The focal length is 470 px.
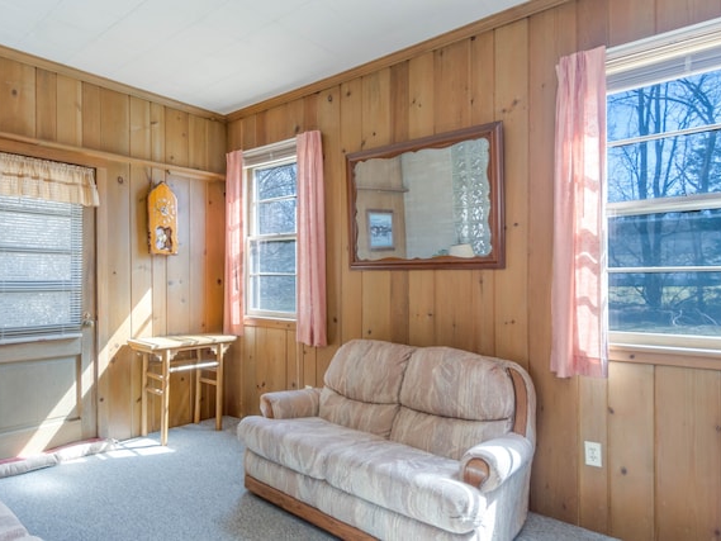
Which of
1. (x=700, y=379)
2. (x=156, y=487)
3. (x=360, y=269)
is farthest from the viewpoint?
(x=360, y=269)

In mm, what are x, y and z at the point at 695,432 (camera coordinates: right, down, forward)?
(1499, 726, 2049)

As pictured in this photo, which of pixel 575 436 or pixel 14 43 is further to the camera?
pixel 14 43

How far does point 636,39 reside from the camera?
2.21 m

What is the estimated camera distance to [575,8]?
2.39m

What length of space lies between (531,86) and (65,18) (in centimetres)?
269

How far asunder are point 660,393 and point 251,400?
3132mm

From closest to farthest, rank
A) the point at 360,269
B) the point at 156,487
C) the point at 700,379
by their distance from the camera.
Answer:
1. the point at 700,379
2. the point at 156,487
3. the point at 360,269

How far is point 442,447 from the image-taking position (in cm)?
233

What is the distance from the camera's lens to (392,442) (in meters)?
2.42

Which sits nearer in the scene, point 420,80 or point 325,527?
point 325,527

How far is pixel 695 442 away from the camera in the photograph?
2.05m

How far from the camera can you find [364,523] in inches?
81.8

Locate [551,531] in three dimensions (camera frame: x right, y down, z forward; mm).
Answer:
(945, 1288, 2275)

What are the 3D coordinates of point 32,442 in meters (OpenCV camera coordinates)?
(-2.21, 1.16, 3.20)

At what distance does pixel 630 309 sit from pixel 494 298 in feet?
2.25

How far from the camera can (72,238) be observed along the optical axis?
3423 millimetres

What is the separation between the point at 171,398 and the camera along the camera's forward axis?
157 inches

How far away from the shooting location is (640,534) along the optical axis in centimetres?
217

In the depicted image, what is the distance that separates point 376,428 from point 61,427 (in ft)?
7.62

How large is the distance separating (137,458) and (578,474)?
9.27 ft

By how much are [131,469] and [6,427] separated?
0.87 meters

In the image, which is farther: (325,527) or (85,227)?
(85,227)
